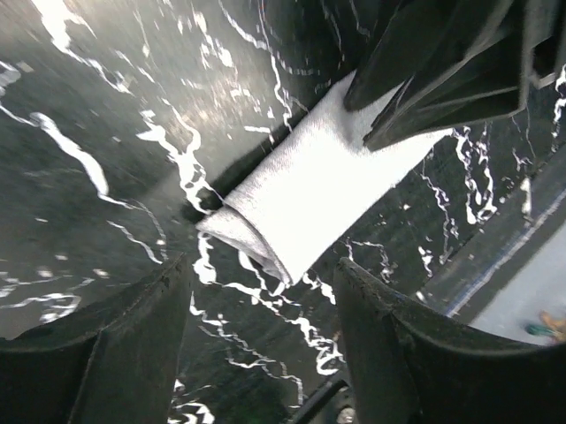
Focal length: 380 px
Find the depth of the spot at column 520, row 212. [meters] about 0.431m
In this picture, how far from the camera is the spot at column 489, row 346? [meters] about 0.065m
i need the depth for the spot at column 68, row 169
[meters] about 0.187m
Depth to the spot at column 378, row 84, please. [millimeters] about 229mm
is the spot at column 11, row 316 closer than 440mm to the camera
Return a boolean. true
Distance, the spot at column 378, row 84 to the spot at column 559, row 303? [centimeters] about 55.5cm
